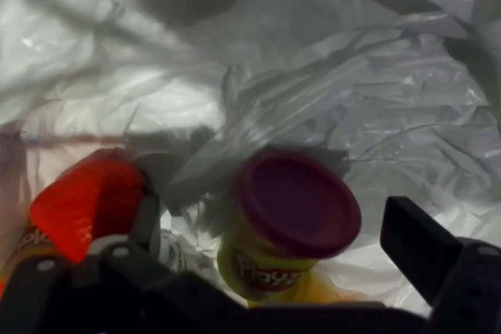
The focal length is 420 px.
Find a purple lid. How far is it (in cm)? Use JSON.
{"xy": [299, 206], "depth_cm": 17.1}
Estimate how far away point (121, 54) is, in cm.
14.9
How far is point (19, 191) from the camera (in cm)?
17.7
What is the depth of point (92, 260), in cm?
11.7
